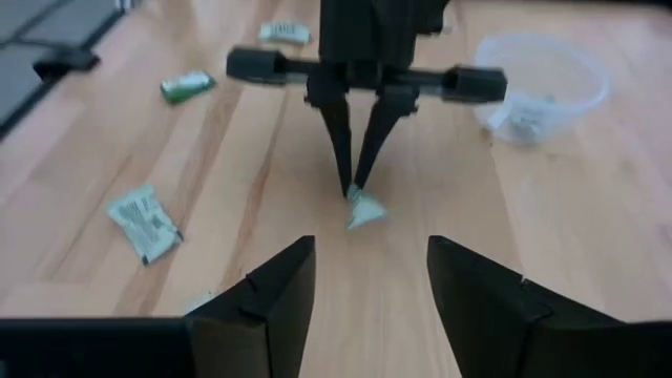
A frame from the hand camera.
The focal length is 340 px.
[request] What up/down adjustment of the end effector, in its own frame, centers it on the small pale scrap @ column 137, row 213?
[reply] Down by 4.4 cm
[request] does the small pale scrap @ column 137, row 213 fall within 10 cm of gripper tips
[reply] No
